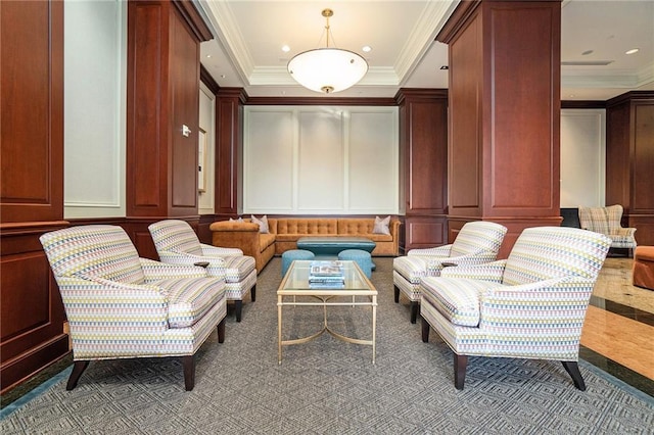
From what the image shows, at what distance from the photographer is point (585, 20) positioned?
421 cm

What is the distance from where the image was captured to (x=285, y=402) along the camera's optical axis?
1.65m

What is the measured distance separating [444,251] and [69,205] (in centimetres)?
344

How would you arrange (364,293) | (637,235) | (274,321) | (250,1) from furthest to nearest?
1. (637,235)
2. (250,1)
3. (274,321)
4. (364,293)

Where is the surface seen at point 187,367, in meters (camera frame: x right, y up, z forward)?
(-0.76, -0.81, 1.74)

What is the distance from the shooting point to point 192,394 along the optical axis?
1.72 meters

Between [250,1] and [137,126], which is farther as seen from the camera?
[250,1]

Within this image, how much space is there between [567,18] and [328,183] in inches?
184

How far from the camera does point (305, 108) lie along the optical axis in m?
7.07

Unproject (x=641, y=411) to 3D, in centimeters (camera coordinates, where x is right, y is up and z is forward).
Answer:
(156, -96, 160)

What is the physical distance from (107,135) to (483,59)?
3.81 metres

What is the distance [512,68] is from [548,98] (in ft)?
1.57

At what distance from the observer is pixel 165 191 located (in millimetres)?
3295

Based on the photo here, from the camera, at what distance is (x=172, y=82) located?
336 cm

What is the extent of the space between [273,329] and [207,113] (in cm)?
468

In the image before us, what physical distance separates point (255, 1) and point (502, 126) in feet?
10.9

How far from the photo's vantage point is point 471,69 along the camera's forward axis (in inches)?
141

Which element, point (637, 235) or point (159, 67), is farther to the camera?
point (637, 235)

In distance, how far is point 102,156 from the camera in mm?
3004

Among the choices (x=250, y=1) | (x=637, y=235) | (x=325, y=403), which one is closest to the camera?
(x=325, y=403)

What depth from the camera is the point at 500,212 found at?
3291mm

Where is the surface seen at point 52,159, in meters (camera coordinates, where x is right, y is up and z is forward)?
(-1.81, 0.38, 2.12)
